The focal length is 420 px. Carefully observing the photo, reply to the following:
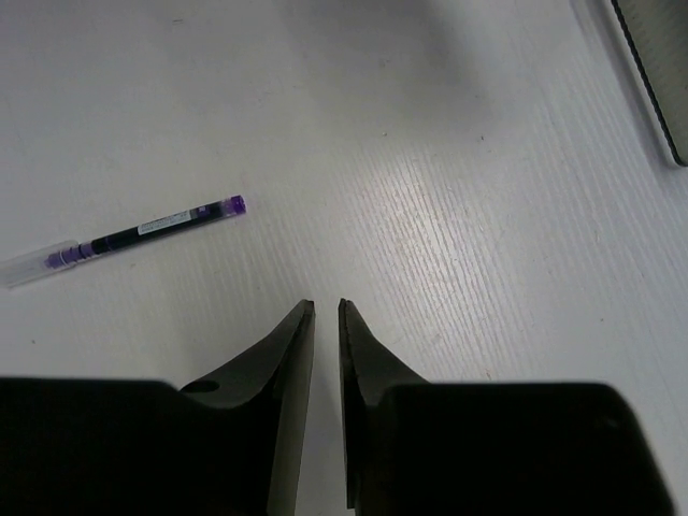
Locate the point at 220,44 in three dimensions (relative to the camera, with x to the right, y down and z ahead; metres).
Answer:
(-0.071, -0.127, 0.241)

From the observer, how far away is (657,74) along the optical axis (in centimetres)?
23.1

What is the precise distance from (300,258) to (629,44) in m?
0.221

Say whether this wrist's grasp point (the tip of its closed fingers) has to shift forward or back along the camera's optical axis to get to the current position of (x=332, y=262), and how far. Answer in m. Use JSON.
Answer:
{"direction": "forward", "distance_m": 0.081}

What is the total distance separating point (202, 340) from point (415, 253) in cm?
12.5

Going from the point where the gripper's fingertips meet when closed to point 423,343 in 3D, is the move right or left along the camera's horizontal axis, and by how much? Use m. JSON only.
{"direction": "right", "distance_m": 0.048}

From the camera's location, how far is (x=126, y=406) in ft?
0.107

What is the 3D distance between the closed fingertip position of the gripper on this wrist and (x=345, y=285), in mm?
80

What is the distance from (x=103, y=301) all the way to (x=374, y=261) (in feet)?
0.498

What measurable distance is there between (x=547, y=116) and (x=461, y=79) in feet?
0.171

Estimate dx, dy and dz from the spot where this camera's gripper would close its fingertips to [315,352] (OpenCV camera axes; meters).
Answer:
(-0.009, 0.031, 0.077)

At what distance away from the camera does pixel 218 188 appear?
23.5 cm

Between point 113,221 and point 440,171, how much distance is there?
7.28 inches

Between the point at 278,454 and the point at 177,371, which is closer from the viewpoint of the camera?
the point at 278,454

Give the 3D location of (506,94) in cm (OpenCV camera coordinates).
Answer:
(9.1, -9.6, 23.4)

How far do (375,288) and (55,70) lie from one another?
0.225 meters

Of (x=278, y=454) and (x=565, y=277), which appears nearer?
(x=278, y=454)

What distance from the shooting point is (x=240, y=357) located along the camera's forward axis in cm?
9.5

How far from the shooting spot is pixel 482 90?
23.5 centimetres

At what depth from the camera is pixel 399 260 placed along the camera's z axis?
9.02 inches

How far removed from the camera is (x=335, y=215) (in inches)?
9.14

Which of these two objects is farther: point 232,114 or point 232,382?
point 232,114

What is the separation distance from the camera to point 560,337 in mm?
224

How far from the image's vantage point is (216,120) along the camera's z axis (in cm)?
23.8

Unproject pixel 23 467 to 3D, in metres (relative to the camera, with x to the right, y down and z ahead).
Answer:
(-0.023, 0.015, 0.030)
